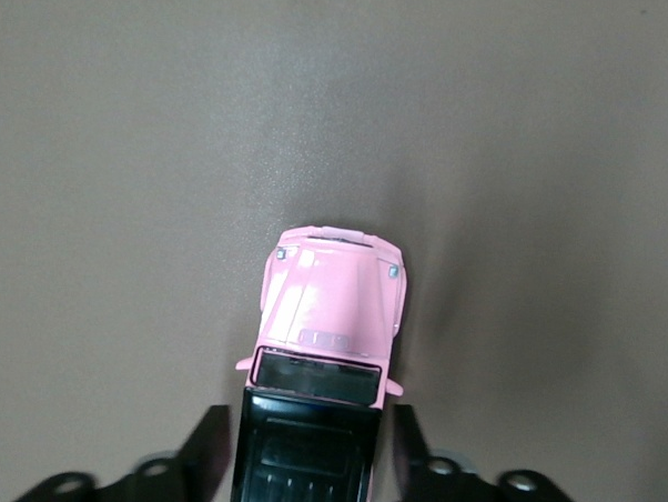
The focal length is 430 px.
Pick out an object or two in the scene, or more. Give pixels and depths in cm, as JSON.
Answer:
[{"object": "little car", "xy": [327, 322], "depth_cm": 14.5}]

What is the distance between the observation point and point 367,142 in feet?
0.559

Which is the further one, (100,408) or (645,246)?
(100,408)

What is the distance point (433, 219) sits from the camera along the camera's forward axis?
0.561 ft

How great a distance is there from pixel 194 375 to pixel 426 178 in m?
0.127

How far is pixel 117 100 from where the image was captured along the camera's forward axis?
6.93 inches

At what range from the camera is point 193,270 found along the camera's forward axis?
0.588 feet

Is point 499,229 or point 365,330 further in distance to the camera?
point 499,229

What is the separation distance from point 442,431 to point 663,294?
0.103 m

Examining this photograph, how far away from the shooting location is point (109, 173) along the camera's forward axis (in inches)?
7.02

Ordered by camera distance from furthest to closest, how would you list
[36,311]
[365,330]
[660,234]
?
[36,311], [660,234], [365,330]

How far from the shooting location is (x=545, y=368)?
0.564ft

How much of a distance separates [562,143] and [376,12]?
87mm

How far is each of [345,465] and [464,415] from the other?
2.69 inches

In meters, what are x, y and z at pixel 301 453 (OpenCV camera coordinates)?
(-0.010, 0.062, 0.131)

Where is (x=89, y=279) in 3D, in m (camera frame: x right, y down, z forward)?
(-0.104, 0.012, 0.182)

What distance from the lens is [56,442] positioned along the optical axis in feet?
0.621

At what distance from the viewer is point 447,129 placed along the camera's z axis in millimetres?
168
